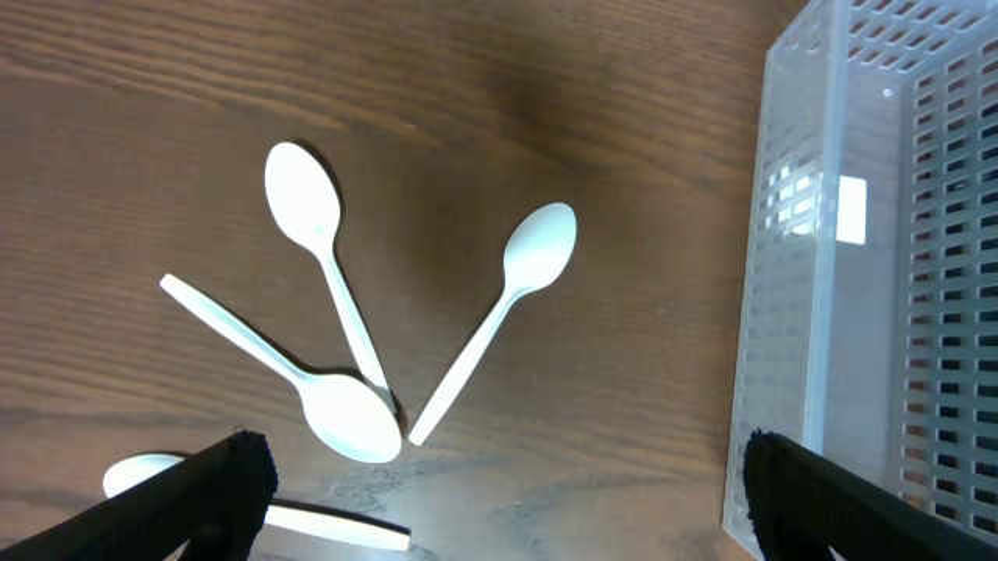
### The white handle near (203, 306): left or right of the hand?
Left

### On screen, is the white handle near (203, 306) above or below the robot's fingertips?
Above

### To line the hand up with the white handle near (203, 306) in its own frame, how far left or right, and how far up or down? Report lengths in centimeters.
Left by 17.2 cm, down by 6.8 cm

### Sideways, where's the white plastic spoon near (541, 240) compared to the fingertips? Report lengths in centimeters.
Right by 2.4 cm

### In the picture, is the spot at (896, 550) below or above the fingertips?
Below

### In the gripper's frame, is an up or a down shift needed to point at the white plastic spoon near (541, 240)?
Down

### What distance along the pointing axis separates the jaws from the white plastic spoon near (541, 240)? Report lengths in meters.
0.220 m

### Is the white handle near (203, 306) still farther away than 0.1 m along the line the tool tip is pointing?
Yep

